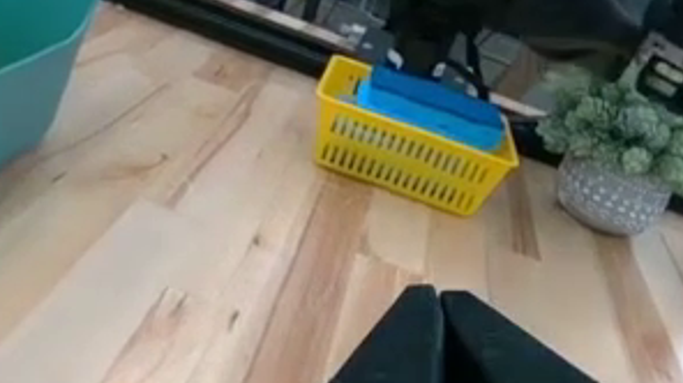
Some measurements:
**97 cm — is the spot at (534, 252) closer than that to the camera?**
yes

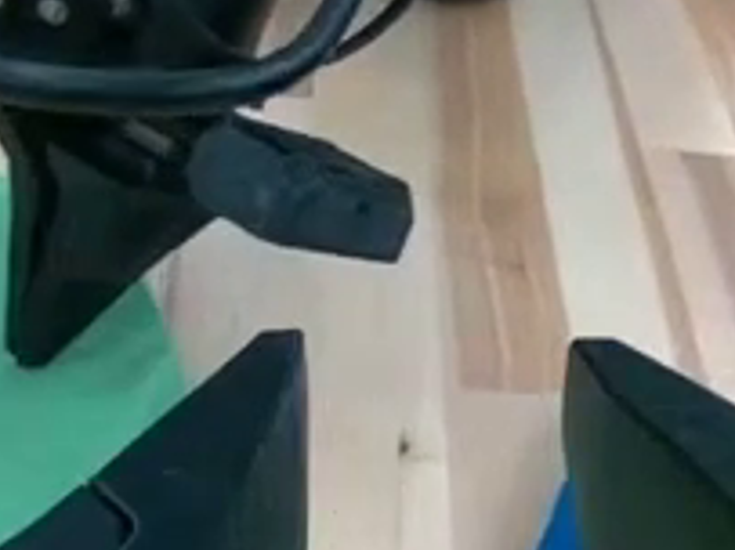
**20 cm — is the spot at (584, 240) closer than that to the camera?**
no

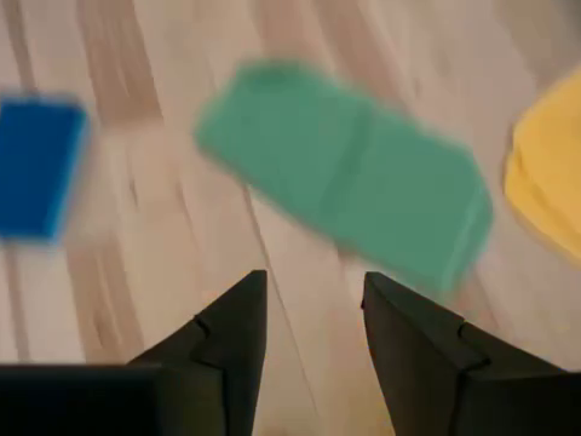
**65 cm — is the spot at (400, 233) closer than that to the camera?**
yes

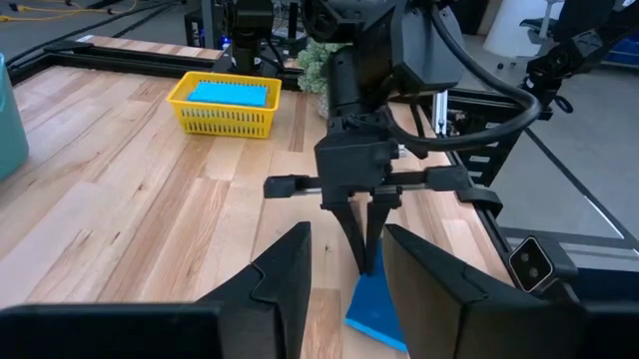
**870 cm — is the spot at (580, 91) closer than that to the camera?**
yes

